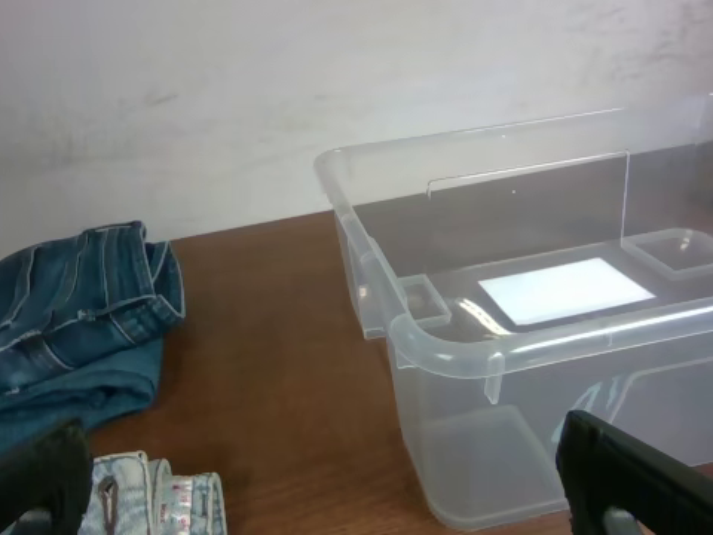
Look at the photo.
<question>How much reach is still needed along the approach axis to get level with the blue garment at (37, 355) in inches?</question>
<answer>7.9in</answer>
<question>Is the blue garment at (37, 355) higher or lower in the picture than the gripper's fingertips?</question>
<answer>Higher</answer>
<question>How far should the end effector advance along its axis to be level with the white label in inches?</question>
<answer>11.8in</answer>
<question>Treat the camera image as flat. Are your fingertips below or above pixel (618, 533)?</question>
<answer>Above</answer>
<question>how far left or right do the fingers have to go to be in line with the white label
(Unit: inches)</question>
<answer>Right: 8.5in</answer>
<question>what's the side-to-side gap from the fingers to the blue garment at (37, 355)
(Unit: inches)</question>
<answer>Left: 8.0in</answer>
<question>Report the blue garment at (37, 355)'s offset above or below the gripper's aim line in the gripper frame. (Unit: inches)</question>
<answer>Down: 5.1in</answer>
